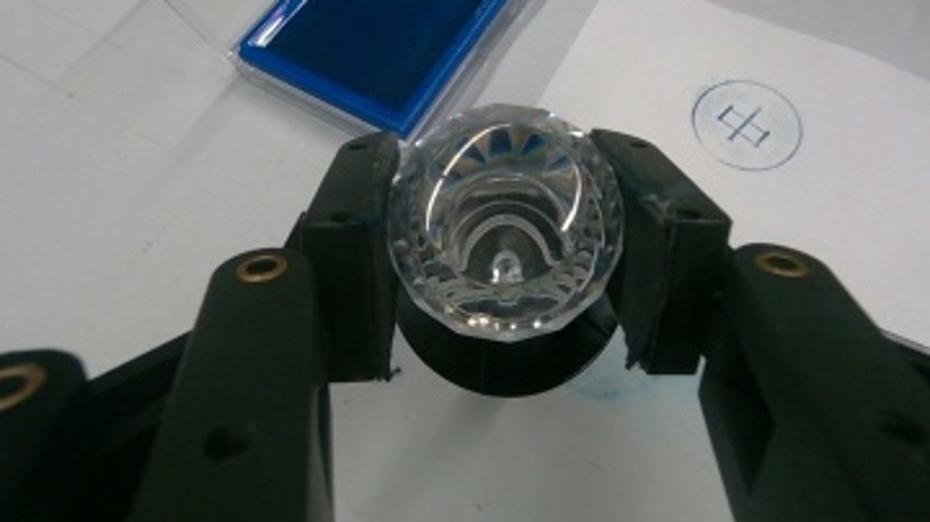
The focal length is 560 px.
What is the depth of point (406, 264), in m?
0.094
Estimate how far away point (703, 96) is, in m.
0.216
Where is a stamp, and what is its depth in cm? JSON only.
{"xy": [747, 127], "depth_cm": 20.9}
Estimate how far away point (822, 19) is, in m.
0.226
